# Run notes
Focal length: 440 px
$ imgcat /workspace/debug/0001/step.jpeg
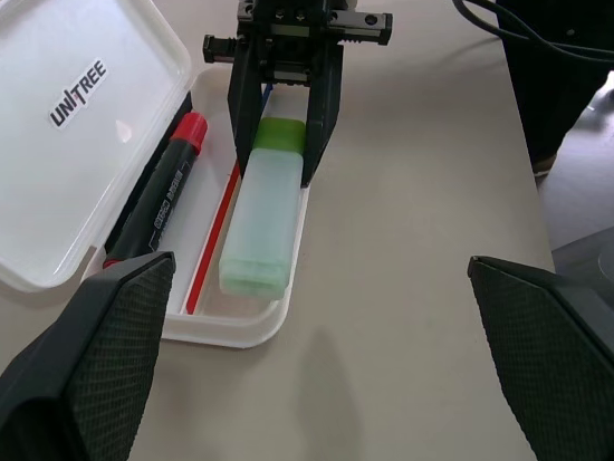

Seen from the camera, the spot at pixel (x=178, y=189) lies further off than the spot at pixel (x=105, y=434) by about 0.17 m.
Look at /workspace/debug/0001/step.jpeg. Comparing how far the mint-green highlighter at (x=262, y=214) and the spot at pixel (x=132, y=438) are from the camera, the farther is the mint-green highlighter at (x=262, y=214).
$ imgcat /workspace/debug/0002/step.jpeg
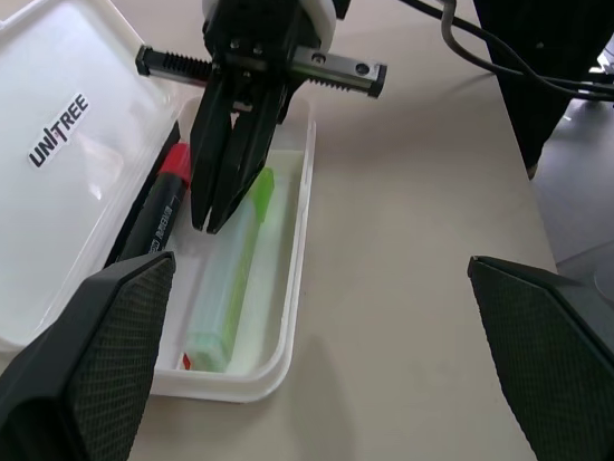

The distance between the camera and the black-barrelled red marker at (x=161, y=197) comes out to 0.23 m.
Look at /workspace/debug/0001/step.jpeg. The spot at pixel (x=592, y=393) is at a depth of 0.06 m.
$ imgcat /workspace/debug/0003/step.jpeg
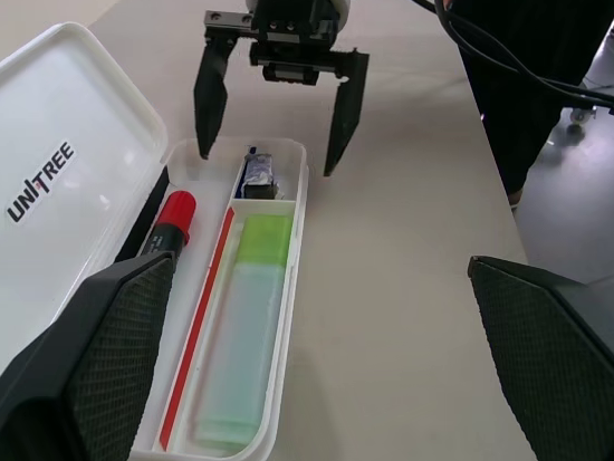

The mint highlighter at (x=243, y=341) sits 0.19 m from the camera.
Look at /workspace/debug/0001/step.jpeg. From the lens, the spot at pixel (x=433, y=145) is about 0.27 m away.
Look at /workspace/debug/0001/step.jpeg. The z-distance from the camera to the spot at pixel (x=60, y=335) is 0.06 m.
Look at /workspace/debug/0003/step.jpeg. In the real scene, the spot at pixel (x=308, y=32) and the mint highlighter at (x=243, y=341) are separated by 0.18 m, point to point.
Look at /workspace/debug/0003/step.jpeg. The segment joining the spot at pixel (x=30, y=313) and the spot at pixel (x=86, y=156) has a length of 0.10 m.
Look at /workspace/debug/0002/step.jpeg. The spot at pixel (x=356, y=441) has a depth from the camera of 0.16 m.
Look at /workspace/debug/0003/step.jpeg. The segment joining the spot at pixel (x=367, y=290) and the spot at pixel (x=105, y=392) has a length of 0.17 m.
